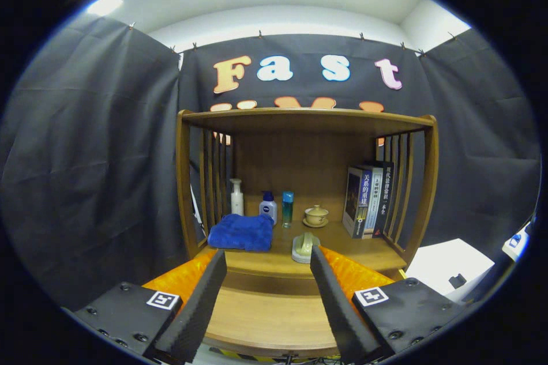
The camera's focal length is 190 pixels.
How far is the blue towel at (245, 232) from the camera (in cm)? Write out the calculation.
Physical size ~ 17.5 cm
Edge pixels: (210, 232), (272, 233)
Apparent size = sqrt((272 - 210)**2 + (233 - 232)**2) = 62 px
Depth = focal length * physical size / apparent size = 190 * 17.5 / 62 = 53.6 cm
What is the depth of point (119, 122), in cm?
74.7
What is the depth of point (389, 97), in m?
0.992
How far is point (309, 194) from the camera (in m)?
0.744
